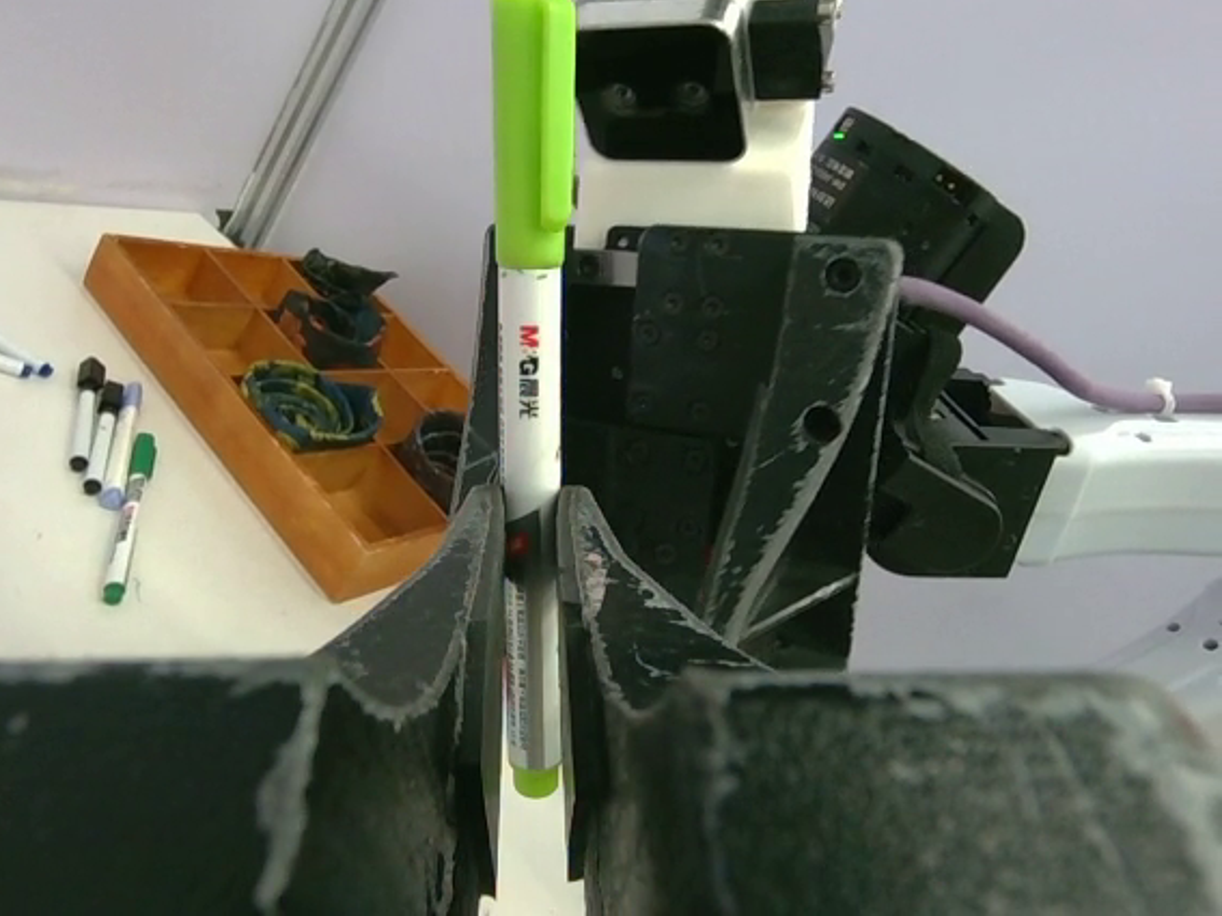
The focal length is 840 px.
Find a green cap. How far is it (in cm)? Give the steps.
Location: (535, 20)
Edge pixels: (494, 126), (574, 126)
Span in pixels = 574 - 494 = 80 px
Physical span: about 1.2 cm
Distance from the camera = focal length * physical span / span in pixels = 840 * 1.2 / 80 = 12.6 cm
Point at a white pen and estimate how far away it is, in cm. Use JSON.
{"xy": [117, 464], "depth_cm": 51.3}
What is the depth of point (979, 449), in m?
0.281
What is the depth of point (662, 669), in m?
0.074
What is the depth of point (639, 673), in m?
0.072
